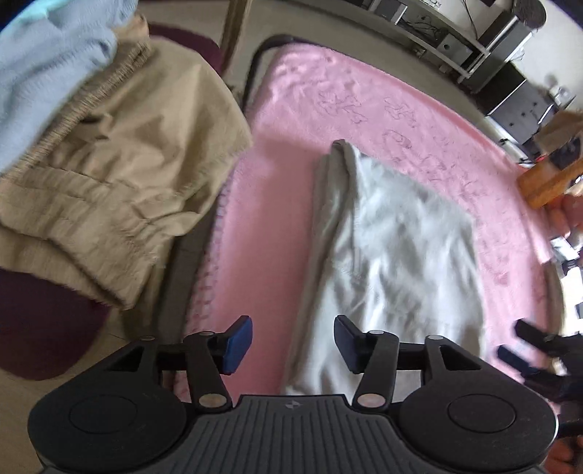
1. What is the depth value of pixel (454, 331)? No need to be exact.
9 in.
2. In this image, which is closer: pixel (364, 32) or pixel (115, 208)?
Pixel (115, 208).
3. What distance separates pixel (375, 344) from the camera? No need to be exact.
4 in.
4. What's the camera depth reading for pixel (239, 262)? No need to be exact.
8 in.
